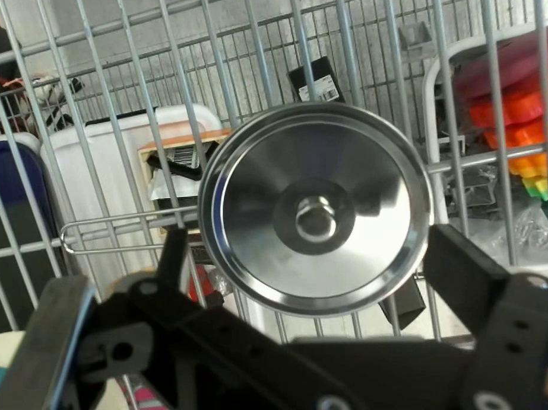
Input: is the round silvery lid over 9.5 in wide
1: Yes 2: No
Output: 2
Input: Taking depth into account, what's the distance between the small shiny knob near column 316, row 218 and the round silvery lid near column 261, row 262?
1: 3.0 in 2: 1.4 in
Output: 2
